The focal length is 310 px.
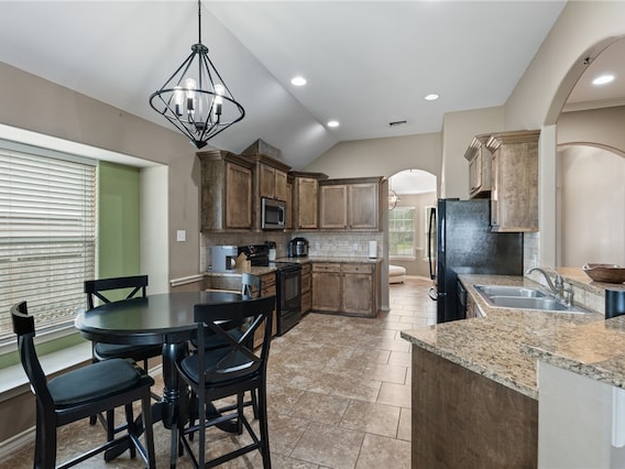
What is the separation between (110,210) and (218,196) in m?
1.13

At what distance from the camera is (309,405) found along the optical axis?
255 cm

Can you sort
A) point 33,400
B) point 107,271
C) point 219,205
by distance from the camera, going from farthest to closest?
point 219,205
point 107,271
point 33,400

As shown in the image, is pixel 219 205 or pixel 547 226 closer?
pixel 547 226

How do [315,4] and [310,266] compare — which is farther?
[310,266]

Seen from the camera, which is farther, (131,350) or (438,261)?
(438,261)

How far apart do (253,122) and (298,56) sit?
1259 mm

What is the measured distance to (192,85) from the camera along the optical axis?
6.60 ft

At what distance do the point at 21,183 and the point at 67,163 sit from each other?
426 millimetres

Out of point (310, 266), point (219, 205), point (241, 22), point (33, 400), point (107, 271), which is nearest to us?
point (33, 400)

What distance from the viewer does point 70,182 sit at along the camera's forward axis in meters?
2.87

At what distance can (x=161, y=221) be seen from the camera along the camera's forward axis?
11.1ft

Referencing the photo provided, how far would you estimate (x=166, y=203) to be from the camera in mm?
3369

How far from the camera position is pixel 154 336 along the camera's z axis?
1.70 metres

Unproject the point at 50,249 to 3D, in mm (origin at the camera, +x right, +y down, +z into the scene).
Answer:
(-2297, 131, 2717)

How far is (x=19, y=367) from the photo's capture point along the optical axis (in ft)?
7.73

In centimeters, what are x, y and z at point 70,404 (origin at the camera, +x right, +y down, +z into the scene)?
(-116, 82, 149)

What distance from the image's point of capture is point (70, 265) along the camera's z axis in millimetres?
2879

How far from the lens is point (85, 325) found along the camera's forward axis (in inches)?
69.4

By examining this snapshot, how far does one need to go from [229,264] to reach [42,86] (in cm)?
238

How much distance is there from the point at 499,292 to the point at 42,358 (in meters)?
3.96

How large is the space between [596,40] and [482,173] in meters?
1.51

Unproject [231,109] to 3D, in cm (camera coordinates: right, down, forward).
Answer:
(-95, -147, 366)
